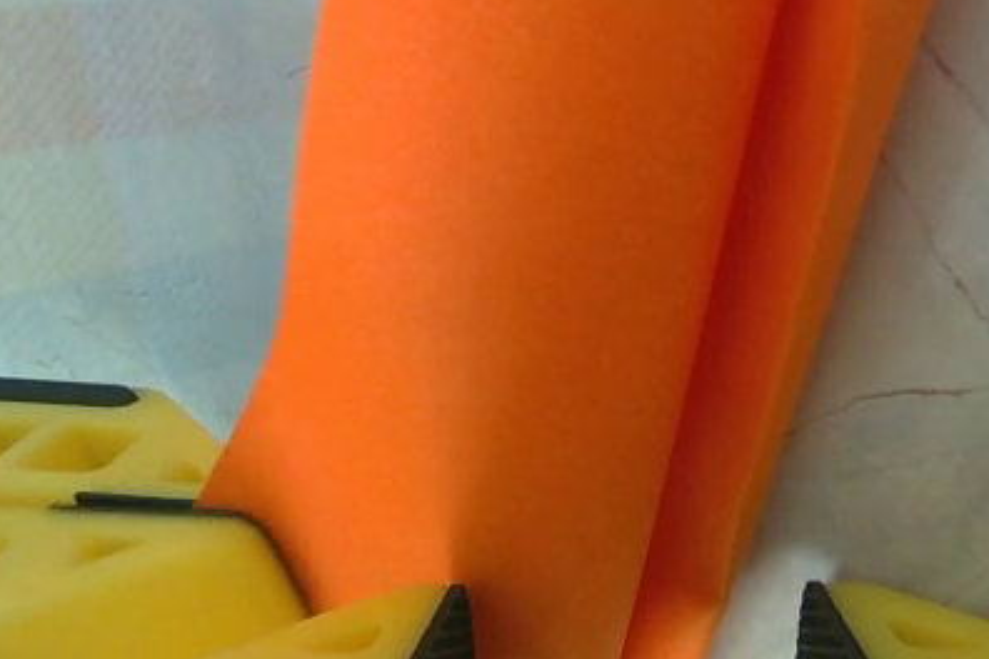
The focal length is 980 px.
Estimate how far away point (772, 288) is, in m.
0.079
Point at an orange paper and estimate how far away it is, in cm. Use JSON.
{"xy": [558, 8], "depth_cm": 7.2}
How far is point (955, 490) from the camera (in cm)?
8.1
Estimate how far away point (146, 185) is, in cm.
18.7
